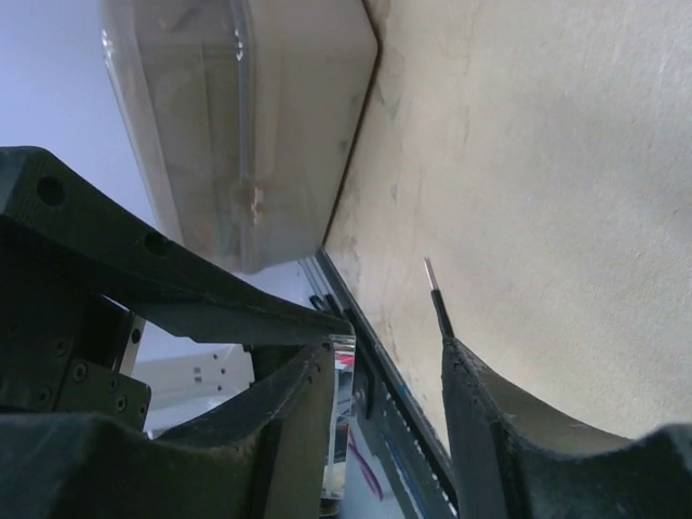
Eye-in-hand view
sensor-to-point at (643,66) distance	16.7 cm
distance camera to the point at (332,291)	69.0 cm
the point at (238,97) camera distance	41.7 cm
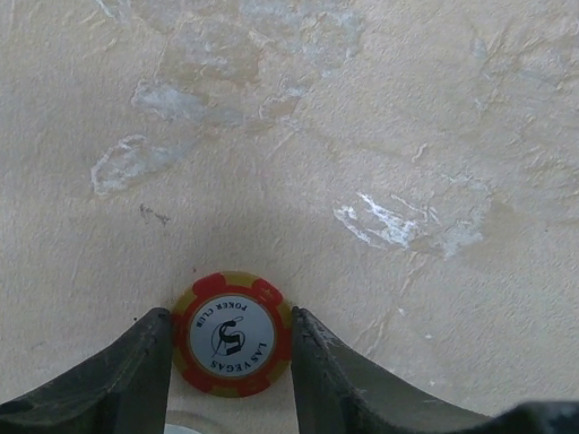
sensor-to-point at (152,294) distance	14.7 cm
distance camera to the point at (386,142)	15.1 cm
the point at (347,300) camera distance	15.4 cm
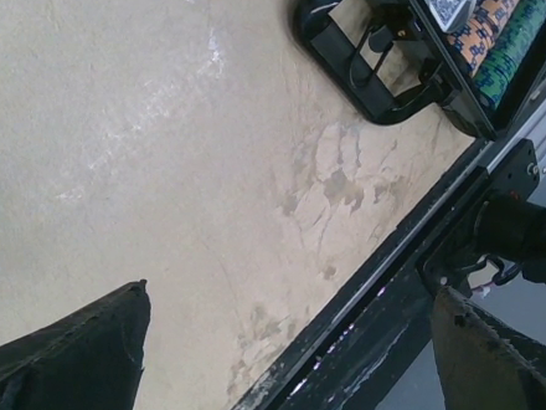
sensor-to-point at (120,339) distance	12.6 cm
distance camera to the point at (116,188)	31.8 cm
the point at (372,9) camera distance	36.6 cm
